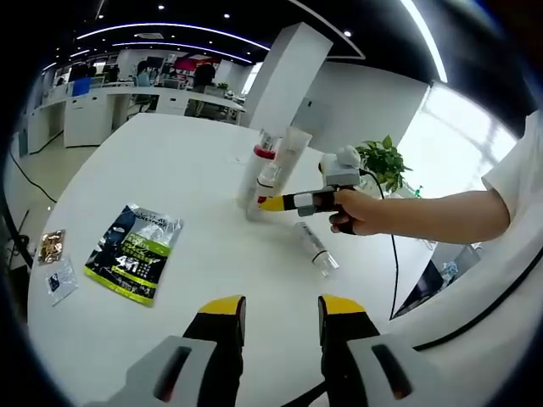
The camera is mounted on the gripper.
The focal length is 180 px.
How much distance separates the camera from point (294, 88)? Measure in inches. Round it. 89
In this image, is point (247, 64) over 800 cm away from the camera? No
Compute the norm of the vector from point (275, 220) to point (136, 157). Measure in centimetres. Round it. 41
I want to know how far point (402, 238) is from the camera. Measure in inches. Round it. 27
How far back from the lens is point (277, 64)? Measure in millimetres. 1895
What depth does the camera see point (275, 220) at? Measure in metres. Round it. 0.39
